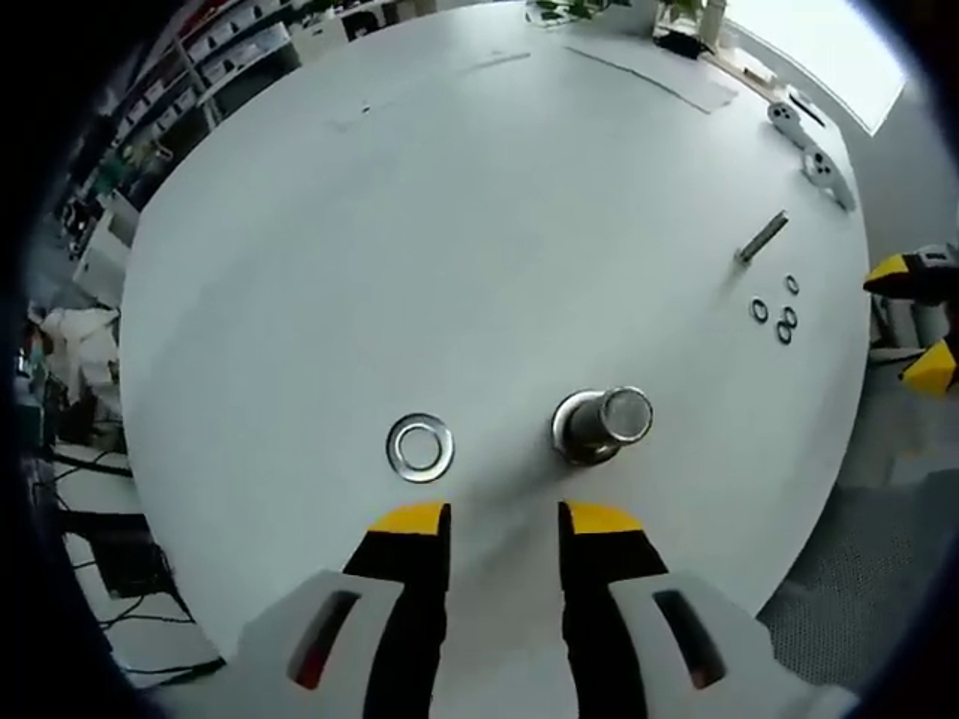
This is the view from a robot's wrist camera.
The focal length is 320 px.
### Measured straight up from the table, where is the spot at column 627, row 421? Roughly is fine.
7 cm.

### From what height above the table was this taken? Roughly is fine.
16 cm.

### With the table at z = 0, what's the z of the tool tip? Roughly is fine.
3 cm.

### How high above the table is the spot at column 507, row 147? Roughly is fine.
0 cm.

